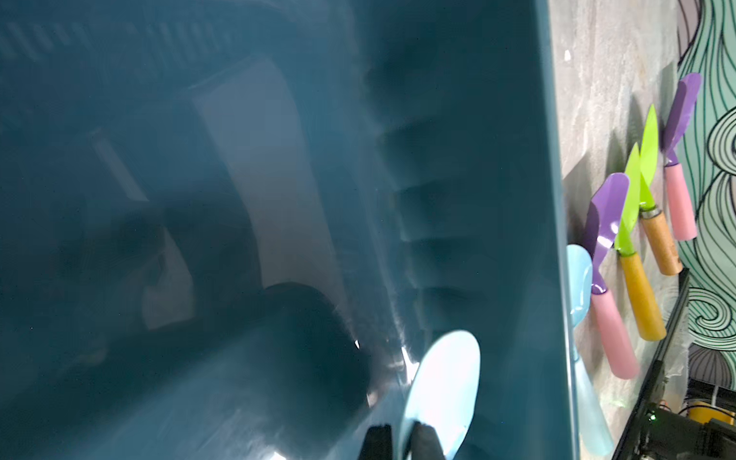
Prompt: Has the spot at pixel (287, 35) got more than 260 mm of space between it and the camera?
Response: no

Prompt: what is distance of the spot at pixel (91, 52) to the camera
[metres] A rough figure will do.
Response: 0.09 m

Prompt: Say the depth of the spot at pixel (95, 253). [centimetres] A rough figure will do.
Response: 9 cm

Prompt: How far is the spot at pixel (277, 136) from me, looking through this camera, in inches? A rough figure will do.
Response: 4 in

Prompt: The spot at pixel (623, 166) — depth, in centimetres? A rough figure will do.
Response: 31 cm

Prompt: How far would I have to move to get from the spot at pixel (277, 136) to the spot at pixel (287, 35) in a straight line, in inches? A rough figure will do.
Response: 1 in

